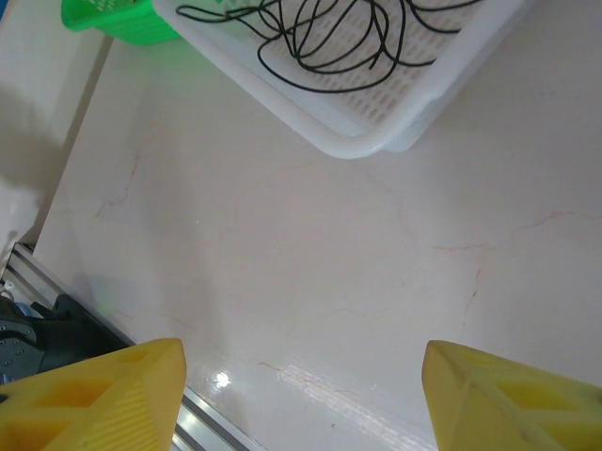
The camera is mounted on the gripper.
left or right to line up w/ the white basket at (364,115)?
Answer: Right.
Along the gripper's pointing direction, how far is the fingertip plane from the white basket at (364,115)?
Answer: 27.7 centimeters.
